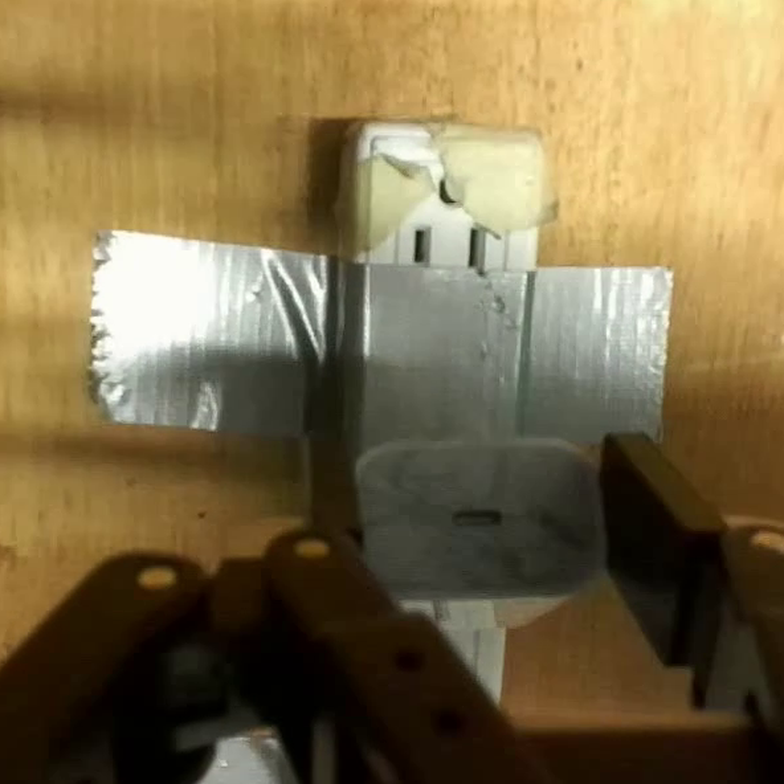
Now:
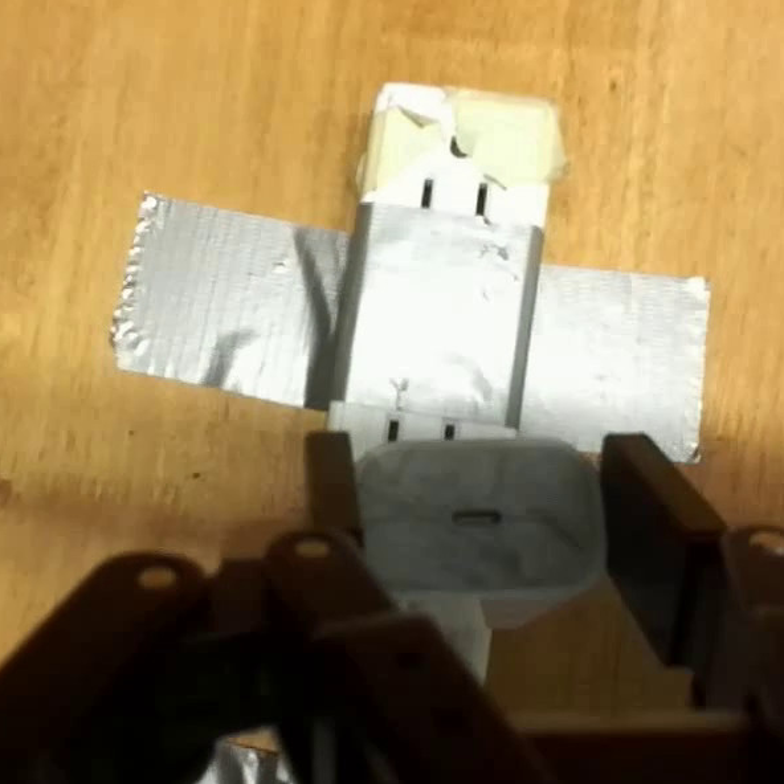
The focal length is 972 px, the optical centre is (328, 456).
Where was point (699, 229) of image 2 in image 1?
[664, 216]
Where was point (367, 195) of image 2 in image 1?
[359, 254]
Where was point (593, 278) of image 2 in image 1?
[569, 277]
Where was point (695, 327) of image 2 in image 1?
[661, 314]
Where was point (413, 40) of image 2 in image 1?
[369, 23]
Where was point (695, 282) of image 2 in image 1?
[660, 271]
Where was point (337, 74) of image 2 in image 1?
[288, 70]
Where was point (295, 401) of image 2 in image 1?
[294, 433]
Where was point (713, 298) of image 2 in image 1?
[675, 284]
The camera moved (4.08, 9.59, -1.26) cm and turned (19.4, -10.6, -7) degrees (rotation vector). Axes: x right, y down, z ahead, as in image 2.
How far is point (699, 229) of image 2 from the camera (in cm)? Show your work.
Same point in image 1: (664, 216)
Lens distortion: small
Corrected for the turn = (664, 216) rotated by (-19.4, 10.6, 7) degrees = (882, 601)
Disparity in y = 601 − 229 = 372 px
Pixels from centre = 601 − 456 = 145 px
Depth = (focal length × move down − pixels from centre × move ahead) ÷ disparity = (972 × 9.59 − 145 × (-1.26)) ÷ 372 = (9321.48 − (-182.7)) ÷ 372 = 9504.18 ÷ 372 = 25.5 cm
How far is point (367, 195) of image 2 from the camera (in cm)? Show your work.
Same point in image 1: (359, 254)
Lens distortion: small
Corrected for the turn = (359, 254) rotated by (-19.4, 10.6, 7) degrees = (547, 603)
Disparity in y = 603 − 195 = 408 px
Pixels from centre = 603 − 456 = 147 px
Depth = (focal length × move down − pixels from centre × move ahead) ÷ disparity = (972 × 9.59 − 147 × (-1.26)) ÷ 408 = (9321.48 − (-185.22)) ÷ 408 = 9506.7 ÷ 408 = 23.3 cm
